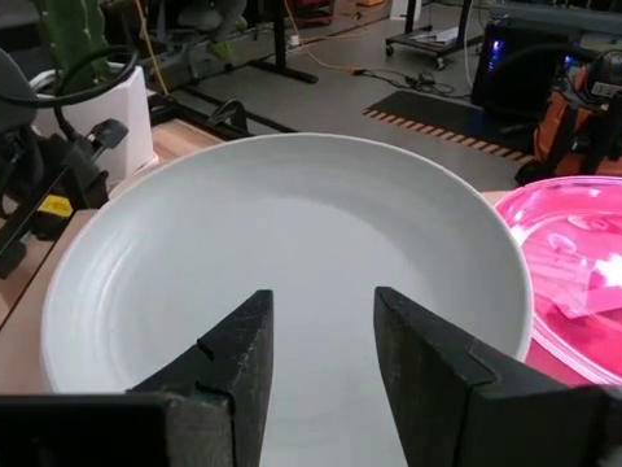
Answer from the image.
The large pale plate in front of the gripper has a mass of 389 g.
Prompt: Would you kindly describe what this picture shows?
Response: A black two-fingered gripper is held open in front of a large pale plate on a table, with a shiny pink dish to the right, a cactus in a white pot to the left, and a cluttered workspace behind.

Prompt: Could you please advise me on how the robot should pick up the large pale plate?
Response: Grip the rim gently, keeping it level.

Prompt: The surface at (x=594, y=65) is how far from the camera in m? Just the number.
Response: 1.776

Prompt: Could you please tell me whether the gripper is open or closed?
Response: It is open.

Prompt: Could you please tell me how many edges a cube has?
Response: A cube has 12 edges.

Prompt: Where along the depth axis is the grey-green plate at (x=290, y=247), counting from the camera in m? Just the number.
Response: 0.211

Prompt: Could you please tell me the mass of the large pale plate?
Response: The large pale plate has a mass of 389 g.

